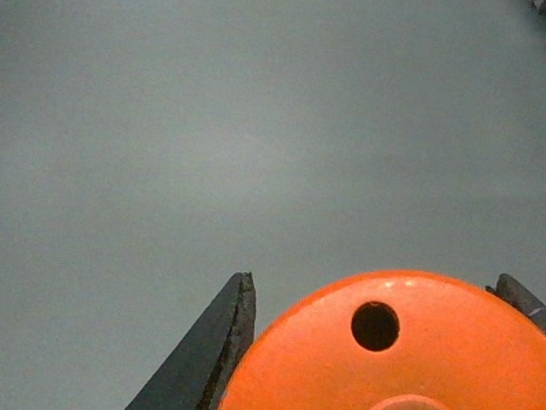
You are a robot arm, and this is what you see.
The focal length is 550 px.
How far from the camera would you say the spot at (322, 332) is? Report lengths in inches. A rough figure will do.
3 inches
How far from the camera would you say the spot at (453, 295) is? Report lengths in inches. A rough figure will do.
3 inches
How far from the camera would you say the spot at (524, 340) is? Report lengths in inches. A rough figure will do.
3 inches
How far from the camera would you say the spot at (334, 322) is? Report lengths in inches. A rough figure will do.
3 inches
How far from the camera would you say the spot at (535, 4) is? Report lengths in inches. A rough figure will do.
79 inches
4 inches — is the orange cap at (410, 387) closer than that to the camera? (Y/N)
Y
